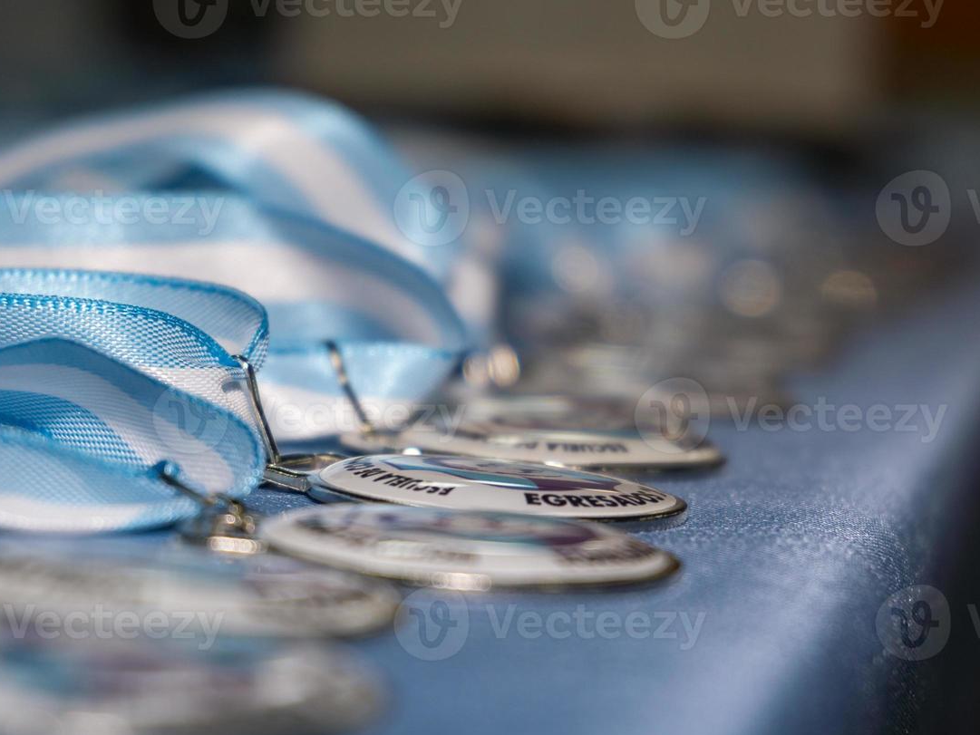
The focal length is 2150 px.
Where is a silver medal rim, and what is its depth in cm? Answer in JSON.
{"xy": [484, 577], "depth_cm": 24.6}
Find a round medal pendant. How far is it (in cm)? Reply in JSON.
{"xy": [469, 548], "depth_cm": 25.3}
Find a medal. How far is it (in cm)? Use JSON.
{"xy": [169, 586], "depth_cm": 22.4}
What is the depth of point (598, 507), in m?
0.289
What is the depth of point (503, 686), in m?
0.224
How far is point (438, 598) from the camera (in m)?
0.246
